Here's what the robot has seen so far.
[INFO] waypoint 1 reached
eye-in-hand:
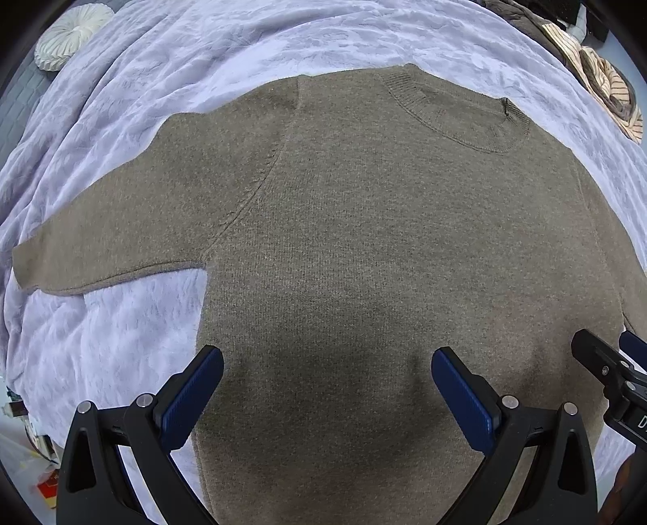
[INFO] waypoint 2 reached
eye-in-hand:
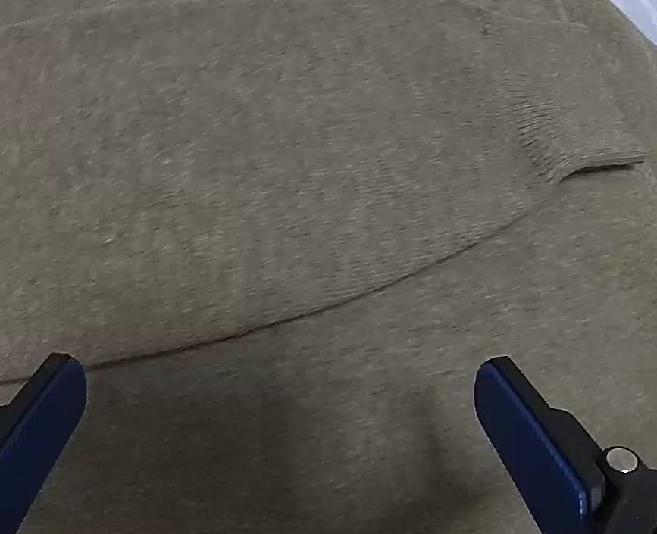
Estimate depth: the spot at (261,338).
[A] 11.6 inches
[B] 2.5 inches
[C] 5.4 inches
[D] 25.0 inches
C
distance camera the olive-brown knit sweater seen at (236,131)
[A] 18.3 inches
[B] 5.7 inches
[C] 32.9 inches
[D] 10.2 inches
B
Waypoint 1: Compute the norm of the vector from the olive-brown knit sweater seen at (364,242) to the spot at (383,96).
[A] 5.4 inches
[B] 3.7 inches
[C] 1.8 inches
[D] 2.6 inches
A
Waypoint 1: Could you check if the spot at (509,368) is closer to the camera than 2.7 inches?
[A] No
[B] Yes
A
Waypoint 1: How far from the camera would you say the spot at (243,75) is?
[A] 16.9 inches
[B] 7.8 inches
B
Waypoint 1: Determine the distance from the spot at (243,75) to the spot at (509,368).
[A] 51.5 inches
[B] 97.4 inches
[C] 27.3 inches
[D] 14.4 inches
D
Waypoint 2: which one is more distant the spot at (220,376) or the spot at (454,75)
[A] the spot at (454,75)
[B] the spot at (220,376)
A
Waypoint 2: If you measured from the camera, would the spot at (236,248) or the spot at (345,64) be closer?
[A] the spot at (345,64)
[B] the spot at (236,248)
B
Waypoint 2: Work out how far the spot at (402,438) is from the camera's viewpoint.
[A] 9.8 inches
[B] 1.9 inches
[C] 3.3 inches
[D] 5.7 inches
D
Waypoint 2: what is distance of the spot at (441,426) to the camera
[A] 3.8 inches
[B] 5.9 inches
B
